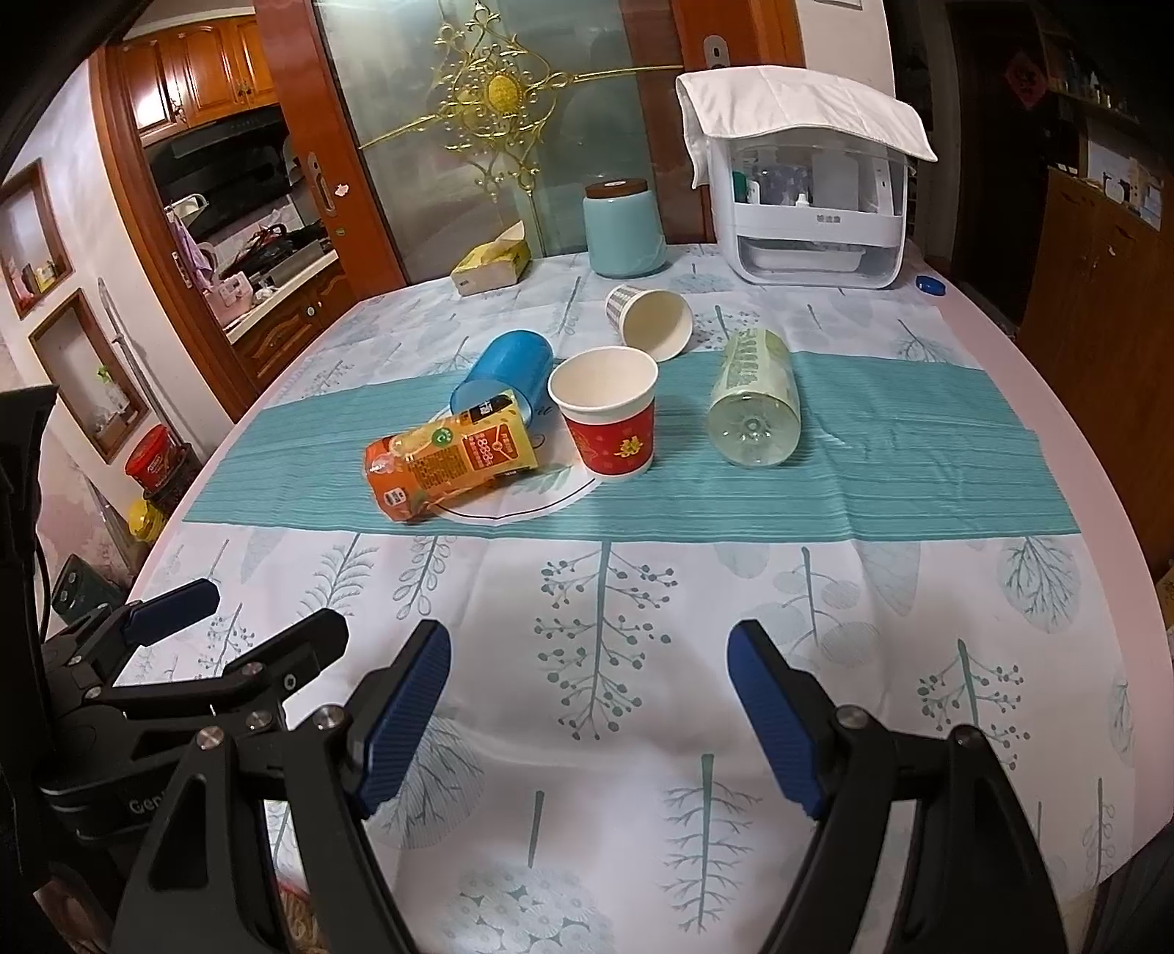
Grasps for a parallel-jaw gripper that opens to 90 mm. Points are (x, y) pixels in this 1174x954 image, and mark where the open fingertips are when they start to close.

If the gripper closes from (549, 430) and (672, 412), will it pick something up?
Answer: Yes

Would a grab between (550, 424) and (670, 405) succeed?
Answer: Yes

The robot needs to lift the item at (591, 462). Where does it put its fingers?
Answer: [[545, 428], [675, 404]]

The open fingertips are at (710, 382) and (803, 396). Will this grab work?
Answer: Yes

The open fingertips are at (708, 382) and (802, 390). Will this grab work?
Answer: Yes

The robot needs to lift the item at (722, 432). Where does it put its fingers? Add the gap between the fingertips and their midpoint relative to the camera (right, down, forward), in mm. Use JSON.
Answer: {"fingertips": [[705, 383], [806, 394]], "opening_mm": 77, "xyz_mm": [123, -87, 307]}

